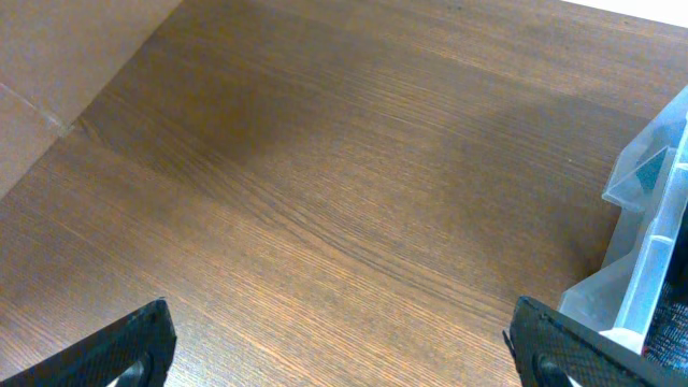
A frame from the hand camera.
Compute the depth of the point at (x=84, y=152) in camera coordinates. Measure in cm.
42.3 cm.

Distance of the point at (x=534, y=176) from the lens, in cm?
35.5 cm.

What's nearer the camera in this picture, the point at (x=145, y=259) or the point at (x=656, y=256)?
The point at (x=656, y=256).

Between the point at (x=534, y=176) and the point at (x=145, y=259), how far is it, in cm?
40.9 cm.

Of the point at (x=363, y=37) and the point at (x=578, y=234), which is a longer way from the camera?
The point at (x=363, y=37).

How far into the scene is the point at (x=560, y=266), counting from the camera, in cm?
31.7 cm.

